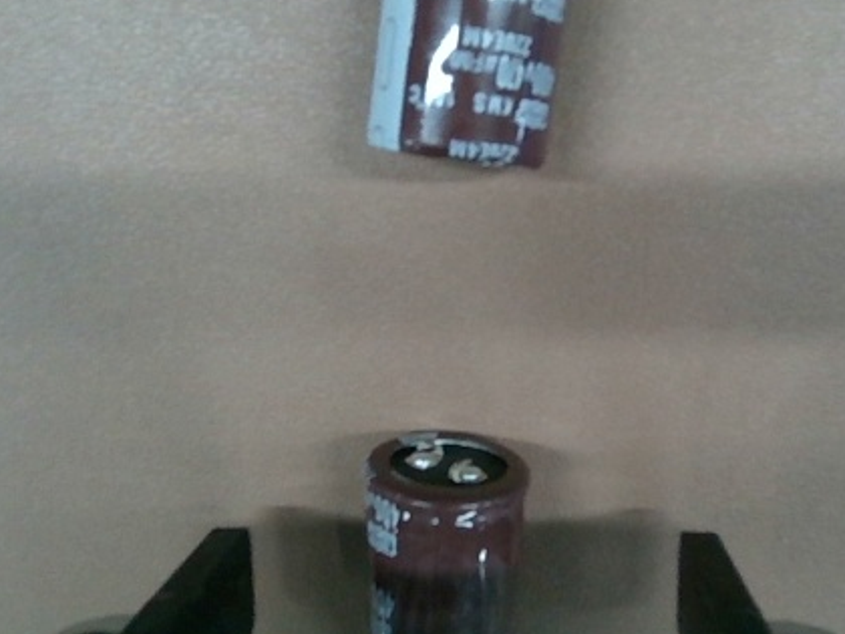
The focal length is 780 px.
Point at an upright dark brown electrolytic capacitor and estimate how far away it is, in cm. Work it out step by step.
Pixel: (443, 580)
Opposite edges: (370, 592), (507, 599)
Apparent size = √((507 − 370)² + (599 − 592)²) = 137 px
Physical size ≈ 2.4 cm
Depth = focal length × physical size / apparent size = 780 × 2.4 / 137 = 13.7 cm
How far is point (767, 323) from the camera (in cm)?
15.0
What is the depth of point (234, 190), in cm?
14.6
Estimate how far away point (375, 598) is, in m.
0.14
